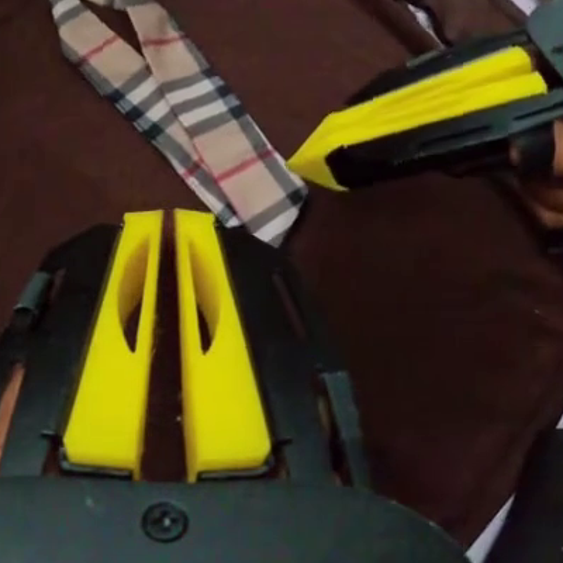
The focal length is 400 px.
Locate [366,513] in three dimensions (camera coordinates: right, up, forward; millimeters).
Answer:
(16, -36, 59)

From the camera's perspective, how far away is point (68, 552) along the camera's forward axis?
0.140 ft

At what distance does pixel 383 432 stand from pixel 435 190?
0.172 m

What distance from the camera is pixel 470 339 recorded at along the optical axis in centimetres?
28.7

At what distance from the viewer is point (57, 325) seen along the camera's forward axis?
0.075 metres

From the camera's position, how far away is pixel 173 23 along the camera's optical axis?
0.729 ft

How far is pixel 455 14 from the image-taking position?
0.336m

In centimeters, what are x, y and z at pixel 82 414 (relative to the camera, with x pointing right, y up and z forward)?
(-3.5, -2.6, 6.4)

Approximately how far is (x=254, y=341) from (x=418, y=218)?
227mm

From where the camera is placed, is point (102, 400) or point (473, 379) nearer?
point (102, 400)

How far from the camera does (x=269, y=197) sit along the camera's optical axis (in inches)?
9.27

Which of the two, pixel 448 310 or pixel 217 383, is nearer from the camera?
pixel 217 383

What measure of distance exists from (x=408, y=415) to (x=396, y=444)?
20 mm

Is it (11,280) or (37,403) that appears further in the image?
(11,280)

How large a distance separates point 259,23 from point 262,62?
0.123ft

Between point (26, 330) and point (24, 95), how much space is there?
19.0cm

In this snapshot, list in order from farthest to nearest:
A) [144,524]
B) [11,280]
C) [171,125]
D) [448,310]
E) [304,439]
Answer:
1. [448,310]
2. [171,125]
3. [11,280]
4. [304,439]
5. [144,524]

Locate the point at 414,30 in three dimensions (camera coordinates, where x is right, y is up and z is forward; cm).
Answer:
(13.3, 21.0, 30.6)

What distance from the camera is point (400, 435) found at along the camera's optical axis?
0.257 m

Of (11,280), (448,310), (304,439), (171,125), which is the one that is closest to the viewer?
(304,439)

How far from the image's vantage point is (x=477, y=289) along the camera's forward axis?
0.295m

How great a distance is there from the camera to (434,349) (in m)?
0.274

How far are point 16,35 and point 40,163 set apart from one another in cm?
9.9
